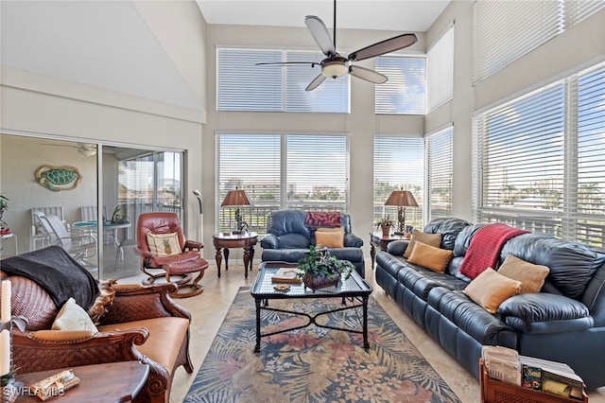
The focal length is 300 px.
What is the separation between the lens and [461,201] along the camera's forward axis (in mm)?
4398

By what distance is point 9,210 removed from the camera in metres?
3.32

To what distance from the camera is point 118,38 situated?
3.36m

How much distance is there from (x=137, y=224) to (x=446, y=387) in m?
4.09

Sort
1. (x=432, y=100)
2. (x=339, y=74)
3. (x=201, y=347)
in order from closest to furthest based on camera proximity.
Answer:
1. (x=201, y=347)
2. (x=339, y=74)
3. (x=432, y=100)

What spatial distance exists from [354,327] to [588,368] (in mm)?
1675

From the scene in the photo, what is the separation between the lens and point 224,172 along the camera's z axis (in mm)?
5535

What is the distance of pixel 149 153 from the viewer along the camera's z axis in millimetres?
4746

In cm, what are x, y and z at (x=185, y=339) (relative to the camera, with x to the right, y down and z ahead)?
(-83, 98, 214)

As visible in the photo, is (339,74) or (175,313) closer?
(175,313)

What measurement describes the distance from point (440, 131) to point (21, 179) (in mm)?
5852

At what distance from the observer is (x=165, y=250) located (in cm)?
416

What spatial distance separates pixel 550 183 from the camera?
2959 millimetres

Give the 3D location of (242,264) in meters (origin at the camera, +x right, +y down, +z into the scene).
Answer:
(-1.09, 1.14, 5.45)

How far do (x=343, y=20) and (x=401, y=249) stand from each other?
4066 millimetres

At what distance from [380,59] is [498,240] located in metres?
4.10

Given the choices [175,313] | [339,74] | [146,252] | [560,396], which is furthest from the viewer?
[146,252]

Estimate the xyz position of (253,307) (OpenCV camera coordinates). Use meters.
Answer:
(-0.56, 1.23, 3.45)

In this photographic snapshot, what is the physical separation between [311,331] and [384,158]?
3.77 metres

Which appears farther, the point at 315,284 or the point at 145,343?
the point at 315,284

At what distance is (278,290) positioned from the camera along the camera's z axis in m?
2.63

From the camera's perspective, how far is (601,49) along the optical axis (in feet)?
7.95

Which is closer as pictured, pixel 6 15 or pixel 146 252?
pixel 6 15
